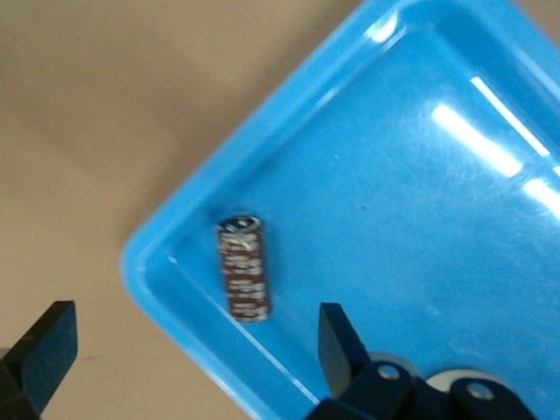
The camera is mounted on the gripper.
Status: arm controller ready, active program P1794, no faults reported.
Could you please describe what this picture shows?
A small brown cylindrical object lies in a shiny blue tray on a tan surface, with the black fingers of a gripper visible at the bottom edge.

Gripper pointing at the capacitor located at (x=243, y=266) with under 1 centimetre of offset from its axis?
no

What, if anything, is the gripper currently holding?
Nothing

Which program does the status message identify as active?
P1794

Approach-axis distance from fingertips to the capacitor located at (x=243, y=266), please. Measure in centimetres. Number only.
8.3

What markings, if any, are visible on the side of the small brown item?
It bears rows of pale, blurred printed markings.

